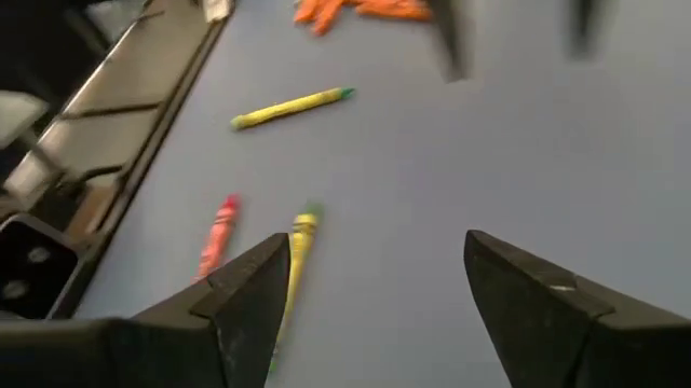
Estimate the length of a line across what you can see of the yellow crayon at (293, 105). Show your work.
Real span: about 9.4 cm
Edge pixels: (232, 124), (353, 88)
Span in the image = sqrt((353 - 232)^2 + (124 - 88)^2) = 126 px
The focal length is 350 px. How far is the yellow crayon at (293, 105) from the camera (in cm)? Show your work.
Depth = focal length * real span / span in the image = 350 * 9.4 / 126 = 26.1 cm
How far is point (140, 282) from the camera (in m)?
0.194
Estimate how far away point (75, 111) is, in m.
0.332
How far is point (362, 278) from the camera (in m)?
0.172
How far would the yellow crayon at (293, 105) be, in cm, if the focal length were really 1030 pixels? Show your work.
Depth = focal length * real span / span in the image = 1030 * 9.4 / 126 = 76.8 cm
